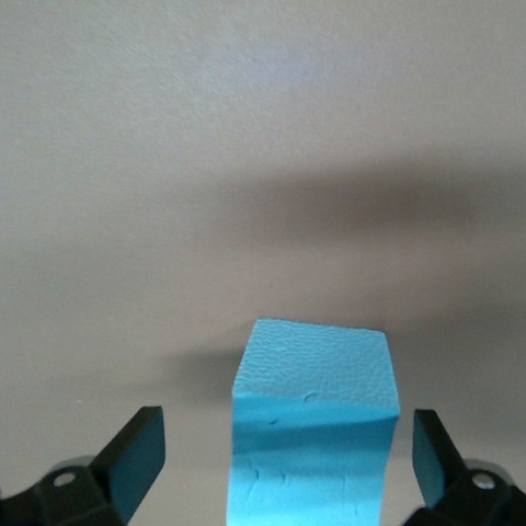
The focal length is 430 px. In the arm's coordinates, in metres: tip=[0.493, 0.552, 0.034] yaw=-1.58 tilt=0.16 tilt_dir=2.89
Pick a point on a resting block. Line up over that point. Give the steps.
Resting block: pixel (316, 408)
Going straight down, the gripper lands at: (292, 419)
Error right in the picture: about 0.009 m
Error up in the picture: about 0.014 m
Picture right, in the arm's axes = (cos(yaw), sin(yaw)) = (cos(-1.58), sin(-1.58)) = (-0.009, -1.000)
Picture up, in the arm's axes = (-sin(yaw), cos(yaw)) = (1.000, -0.009)
Move = error right * picture right + error up * picture up = 0.009 * (-0.009, -1.000) + 0.014 * (1.000, -0.009) = (0.014, -0.009) m
New position = tip + move = (0.493, 0.552) + (0.014, -0.009) = (0.507, 0.543) m
Length of the move = sqrt(0.014^2 + (-0.009)^2) = 0.017 m
Already lined up (within 0.02 m)? 0.017 < 0.02, so yes
